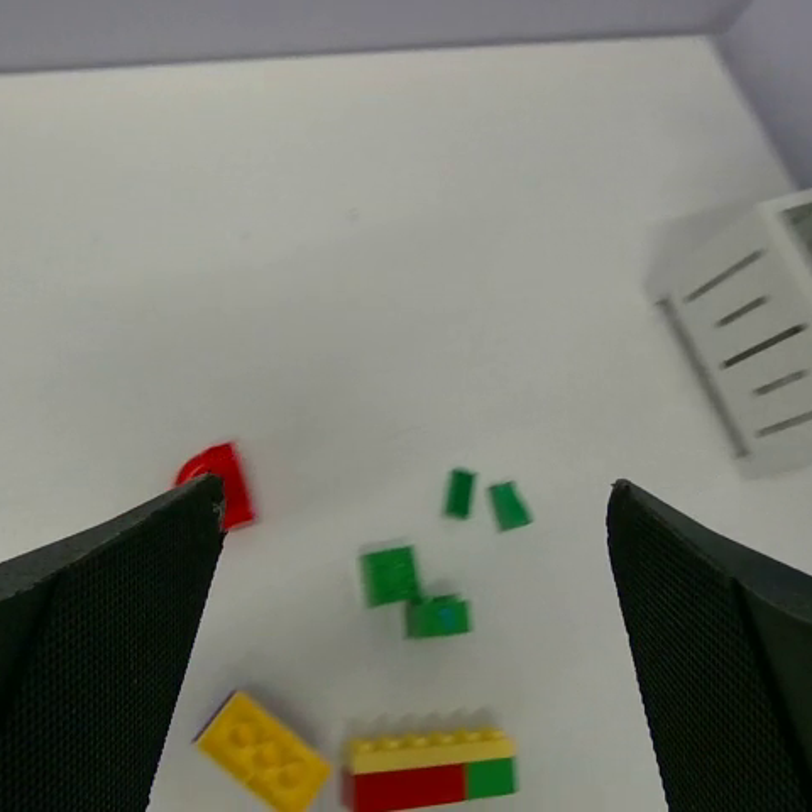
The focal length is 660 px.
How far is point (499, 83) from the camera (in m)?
0.60
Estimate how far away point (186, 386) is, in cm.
40.7
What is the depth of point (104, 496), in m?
0.37
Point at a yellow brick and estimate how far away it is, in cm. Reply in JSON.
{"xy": [413, 751], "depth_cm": 36.0}
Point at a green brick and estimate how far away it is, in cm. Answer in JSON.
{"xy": [488, 779], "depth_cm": 37.0}
